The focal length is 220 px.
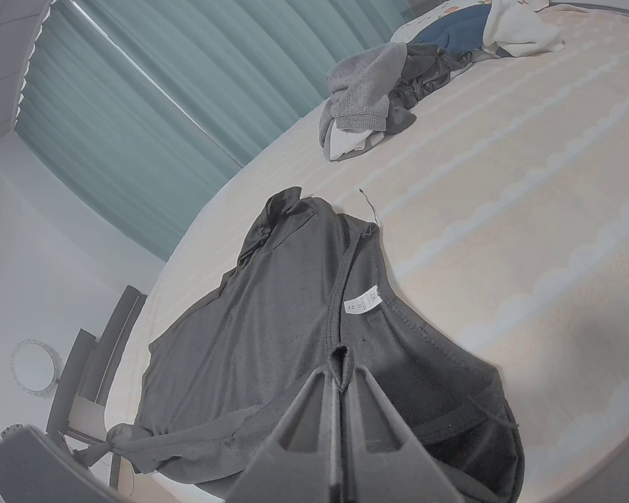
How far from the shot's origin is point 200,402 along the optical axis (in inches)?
9.17

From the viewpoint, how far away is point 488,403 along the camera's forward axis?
75 mm

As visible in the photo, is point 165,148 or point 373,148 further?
point 165,148

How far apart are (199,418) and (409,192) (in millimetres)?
355

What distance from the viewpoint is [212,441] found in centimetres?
17.5

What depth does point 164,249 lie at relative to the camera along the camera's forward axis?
226.8cm

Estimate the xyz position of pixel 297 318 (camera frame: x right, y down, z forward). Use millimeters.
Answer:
(-17, 65, 213)

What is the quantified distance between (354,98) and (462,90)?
0.183m

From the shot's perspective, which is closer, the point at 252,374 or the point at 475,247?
the point at 475,247

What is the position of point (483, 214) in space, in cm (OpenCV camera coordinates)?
(13.2, -2.9, 14.7)

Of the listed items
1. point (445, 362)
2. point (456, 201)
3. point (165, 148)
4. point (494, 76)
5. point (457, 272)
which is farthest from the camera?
point (165, 148)

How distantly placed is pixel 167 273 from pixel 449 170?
3.674ft

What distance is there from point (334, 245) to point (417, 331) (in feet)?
0.414

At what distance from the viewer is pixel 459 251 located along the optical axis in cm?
14.6

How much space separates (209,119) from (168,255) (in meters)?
1.639

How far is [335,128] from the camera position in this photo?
36.0 cm

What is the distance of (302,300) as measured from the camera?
22.3cm

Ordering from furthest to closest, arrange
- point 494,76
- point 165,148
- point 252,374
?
point 165,148 → point 494,76 → point 252,374

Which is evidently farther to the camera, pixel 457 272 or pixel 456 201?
pixel 456 201

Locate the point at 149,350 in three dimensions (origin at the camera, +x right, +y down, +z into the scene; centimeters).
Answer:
(-43.3, 25.4, 48.4)

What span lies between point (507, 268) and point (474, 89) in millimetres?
320

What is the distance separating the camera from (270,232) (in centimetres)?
35.9

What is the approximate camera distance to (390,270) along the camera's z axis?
0.591 ft
